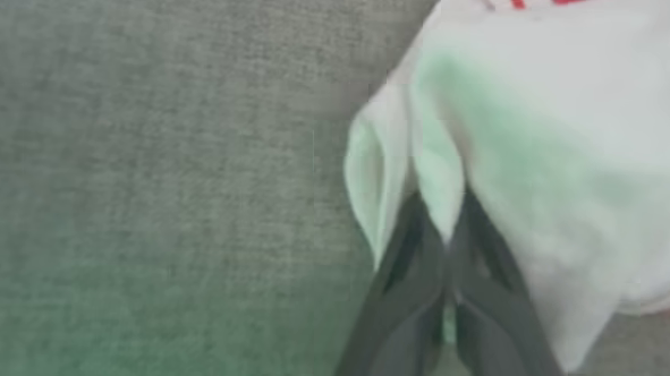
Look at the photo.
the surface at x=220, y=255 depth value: 9.6 cm.
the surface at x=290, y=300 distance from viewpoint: 9.6 cm.
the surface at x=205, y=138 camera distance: 9.8 cm.
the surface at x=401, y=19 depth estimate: 11.0 cm.
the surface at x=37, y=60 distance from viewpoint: 9.5 cm.
